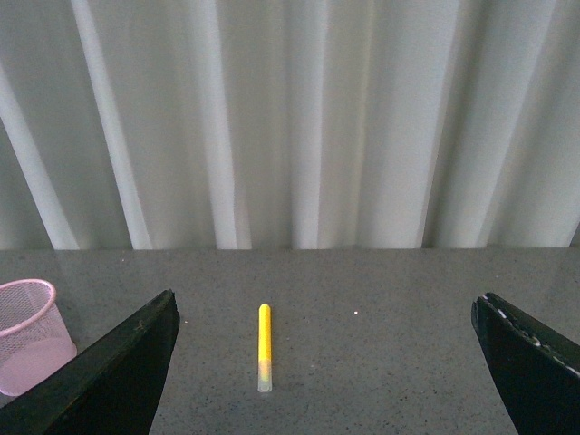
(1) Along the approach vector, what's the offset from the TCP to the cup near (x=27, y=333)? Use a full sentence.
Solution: The fingertips would draw even with the cup near (x=27, y=333) after a forward move of 17.6 cm.
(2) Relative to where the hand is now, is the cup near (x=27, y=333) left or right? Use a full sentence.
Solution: Relative to the end effector, the cup near (x=27, y=333) falls on the left.
